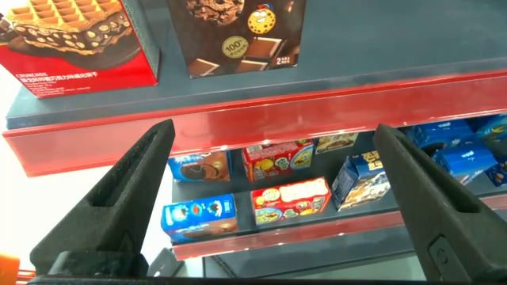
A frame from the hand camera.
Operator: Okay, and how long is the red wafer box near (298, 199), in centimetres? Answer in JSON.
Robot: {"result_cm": 14.6}
